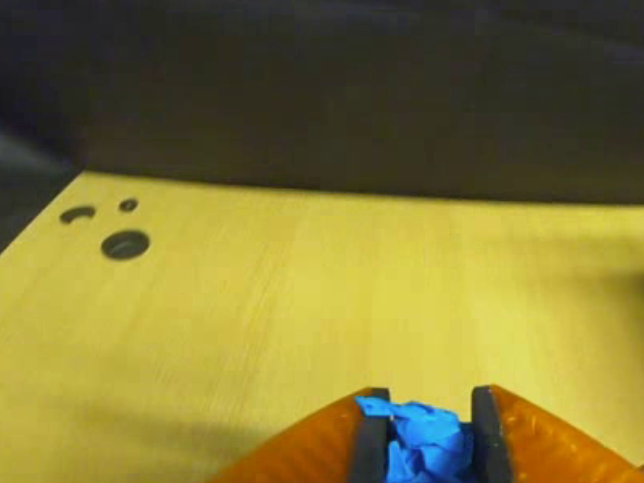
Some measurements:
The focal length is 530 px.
Which is at a greater distance from the camera, the wooden table at pixel (198, 329) or the blue crumpled paper at pixel (427, 462)? Answer in a sentence.
Answer:
The wooden table lies farther out.
Which is at a greater distance from the camera, the surface at (599, 429) or the surface at (377, 173)? Answer in a sentence.
Answer:
The surface at (377, 173) lies farther out.
Which is at a greater distance from the camera, the surface at (229, 200) or the surface at (535, 474)? Answer in a sentence.
Answer:
The surface at (229, 200) lies farther out.
Which is at a greater distance from the camera, the surface at (95, 445) or the surface at (211, 251)? Answer in a sentence.
Answer:
The surface at (211, 251) lies farther out.
